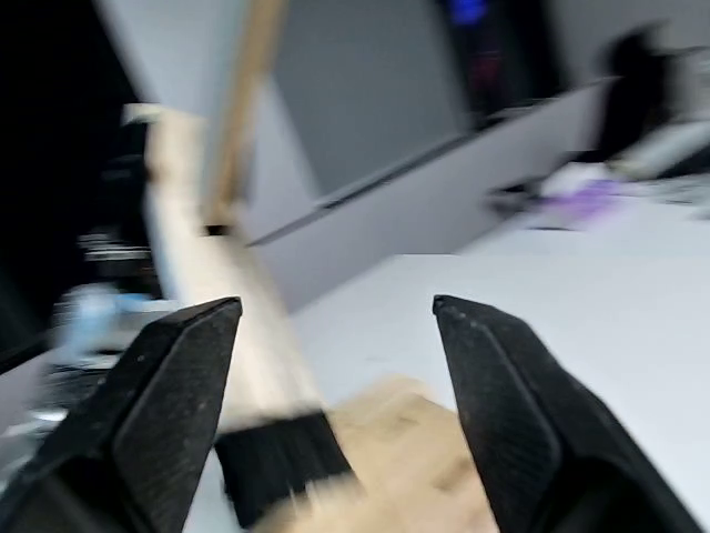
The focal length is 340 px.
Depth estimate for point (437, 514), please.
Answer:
about 24.9 cm
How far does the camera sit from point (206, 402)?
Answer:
about 7.9 cm
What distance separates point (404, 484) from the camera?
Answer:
about 28.3 cm
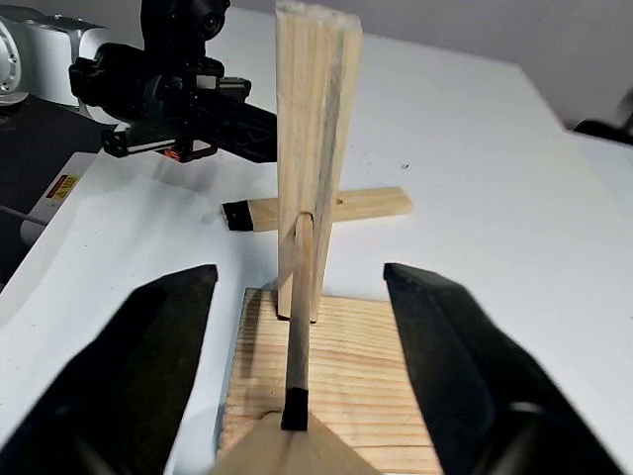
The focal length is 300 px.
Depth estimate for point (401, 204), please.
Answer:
about 38.1 cm
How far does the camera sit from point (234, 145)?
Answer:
about 19.3 cm
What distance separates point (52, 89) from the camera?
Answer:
about 22.2 cm
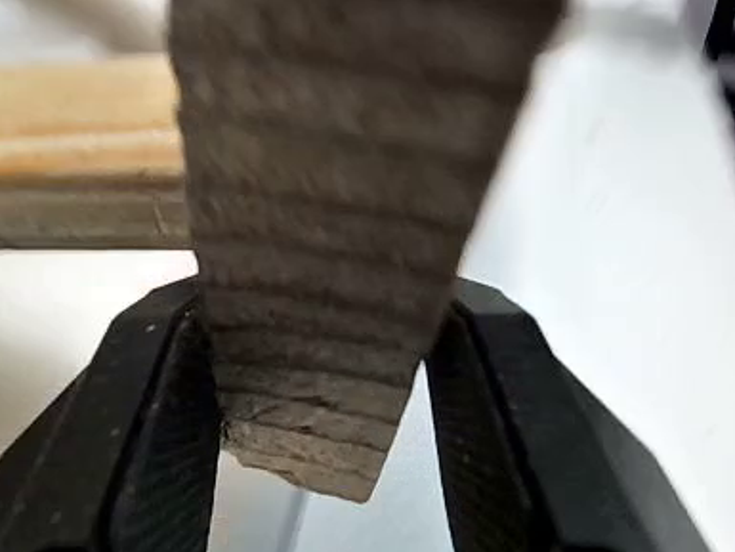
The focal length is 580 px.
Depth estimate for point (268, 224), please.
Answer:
about 6.2 cm
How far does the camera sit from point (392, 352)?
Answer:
about 7.5 cm
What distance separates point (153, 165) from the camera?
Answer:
about 8.2 cm
